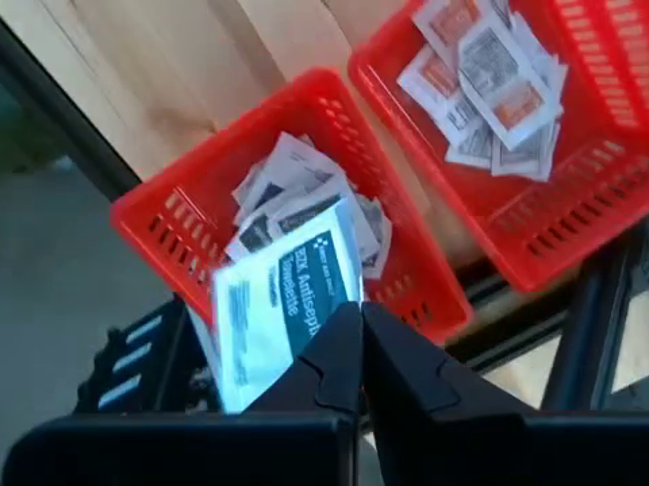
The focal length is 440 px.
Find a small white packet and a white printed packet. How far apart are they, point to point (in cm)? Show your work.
Small white packet: at (304, 207), depth: about 23.5 cm
White printed packet: at (427, 80), depth: about 22.6 cm
Difference across the image: about 9.1 cm
Depth difference = 23.5 - 22.6 = 0.9 cm
Distance = sqrt(difference across the image^2 + depth difference^2) = sqrt(9.1^2 + 0.9^2) = 9.1 cm
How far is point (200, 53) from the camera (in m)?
0.217
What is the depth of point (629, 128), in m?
0.237
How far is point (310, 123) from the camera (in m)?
0.224
